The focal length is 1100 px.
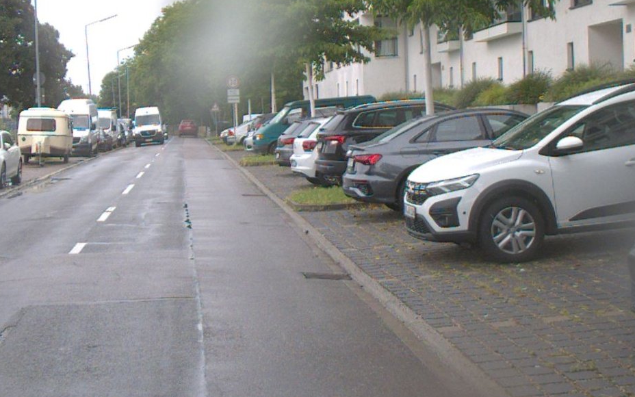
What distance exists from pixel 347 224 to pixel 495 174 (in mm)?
5793

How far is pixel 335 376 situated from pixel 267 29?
98.6ft

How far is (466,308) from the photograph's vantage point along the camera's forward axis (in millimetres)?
9207

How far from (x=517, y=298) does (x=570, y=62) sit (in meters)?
28.6

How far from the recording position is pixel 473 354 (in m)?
7.59

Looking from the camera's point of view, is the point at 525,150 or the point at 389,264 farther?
the point at 389,264

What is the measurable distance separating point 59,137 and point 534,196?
35021 mm

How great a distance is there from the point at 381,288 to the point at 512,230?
4.72 feet

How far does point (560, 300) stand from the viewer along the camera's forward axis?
9399 mm

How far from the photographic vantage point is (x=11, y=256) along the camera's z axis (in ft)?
44.8

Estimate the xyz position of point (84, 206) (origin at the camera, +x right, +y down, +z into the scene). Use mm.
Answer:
(-4728, 161, 22218)

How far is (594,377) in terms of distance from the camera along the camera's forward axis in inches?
268

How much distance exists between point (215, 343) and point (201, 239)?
7375 millimetres

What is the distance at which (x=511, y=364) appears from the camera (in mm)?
7308

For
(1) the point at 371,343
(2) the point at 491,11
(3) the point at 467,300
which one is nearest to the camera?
(1) the point at 371,343

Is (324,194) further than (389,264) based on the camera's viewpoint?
Yes

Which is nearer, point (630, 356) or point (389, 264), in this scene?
point (630, 356)

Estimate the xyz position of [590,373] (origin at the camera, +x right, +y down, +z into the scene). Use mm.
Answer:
(1622, 989, 6904)

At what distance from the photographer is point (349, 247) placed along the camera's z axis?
46.3ft

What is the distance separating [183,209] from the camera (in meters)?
20.4

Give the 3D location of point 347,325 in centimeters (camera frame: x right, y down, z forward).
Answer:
(22, 94, 877)

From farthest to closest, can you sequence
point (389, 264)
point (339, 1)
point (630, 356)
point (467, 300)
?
1. point (339, 1)
2. point (389, 264)
3. point (467, 300)
4. point (630, 356)

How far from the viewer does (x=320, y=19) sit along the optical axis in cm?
3579
